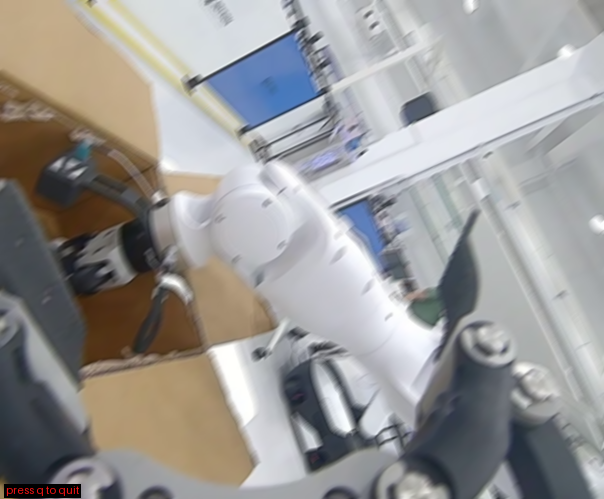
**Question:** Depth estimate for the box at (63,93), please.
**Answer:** 0.4 m

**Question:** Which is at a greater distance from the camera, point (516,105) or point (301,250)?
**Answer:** point (516,105)

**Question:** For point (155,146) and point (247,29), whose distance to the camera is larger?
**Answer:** point (247,29)

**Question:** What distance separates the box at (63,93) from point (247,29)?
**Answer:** 3.2 m

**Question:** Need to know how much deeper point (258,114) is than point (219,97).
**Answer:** 0.6 m

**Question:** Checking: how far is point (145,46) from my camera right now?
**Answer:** 2.9 m

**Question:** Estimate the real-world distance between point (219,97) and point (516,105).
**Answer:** 4.5 m

